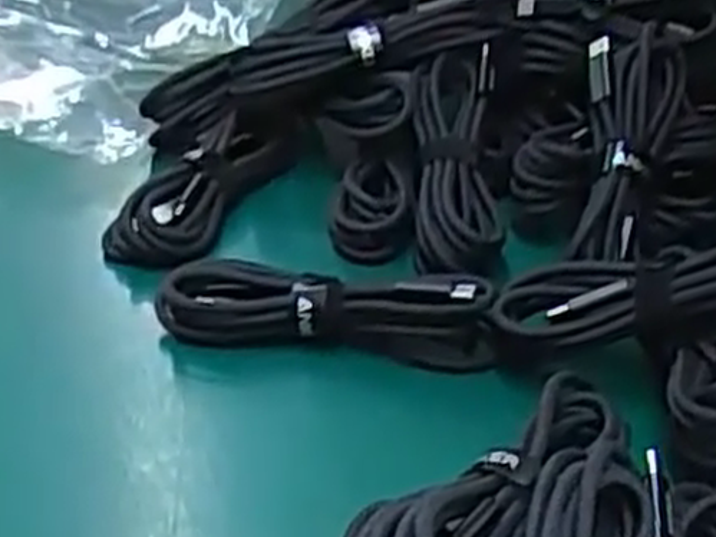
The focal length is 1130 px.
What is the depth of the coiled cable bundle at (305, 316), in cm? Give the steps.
Edges: (155, 301), (491, 327)
Physical size ≈ 11.4 cm
Apparent size = √((491 - 155)² + (327 - 301)²) = 337 px
Depth = focal length · physical size / apparent size = 1130 · 11.4 / 337 = 38.2 cm
